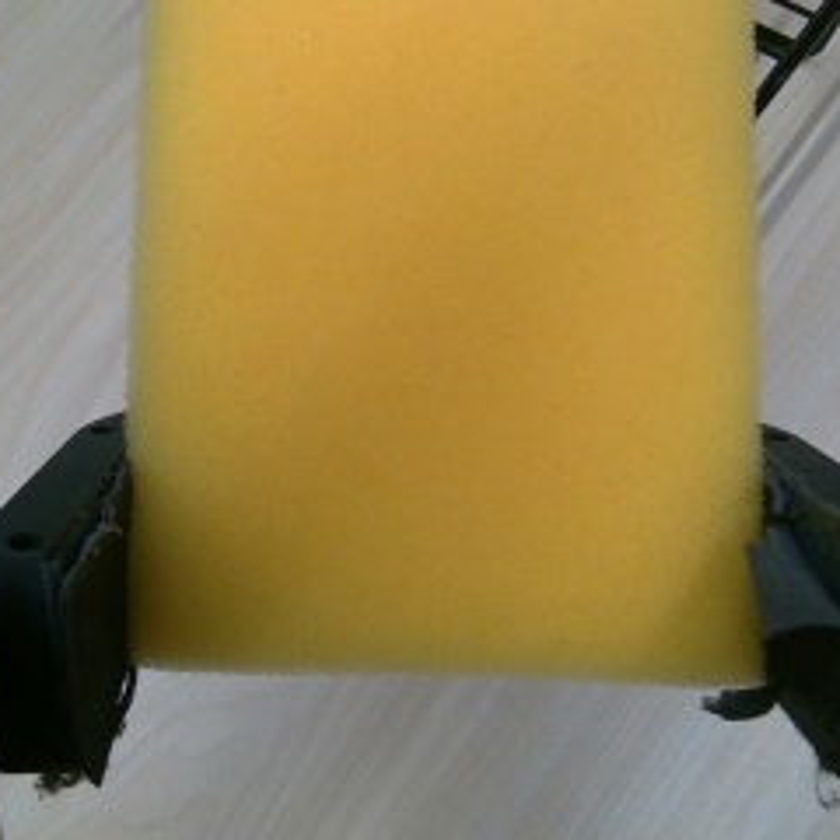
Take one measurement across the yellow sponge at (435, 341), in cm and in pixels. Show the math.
Actual span: about 6.8 cm
Opposite edges: (134, 341), (754, 341)
Apparent span = 754 - 134 = 620 px
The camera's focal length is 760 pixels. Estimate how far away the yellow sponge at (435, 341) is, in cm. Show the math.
Depth = focal length * actual span / apparent span = 760 * 6.8 / 620 = 8.3 cm
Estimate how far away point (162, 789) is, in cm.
21.9
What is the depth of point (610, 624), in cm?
7.9
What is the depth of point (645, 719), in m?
0.207
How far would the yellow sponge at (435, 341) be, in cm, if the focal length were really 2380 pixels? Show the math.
Depth = focal length * actual span / apparent span = 2380 * 6.8 / 620 = 26.1 cm
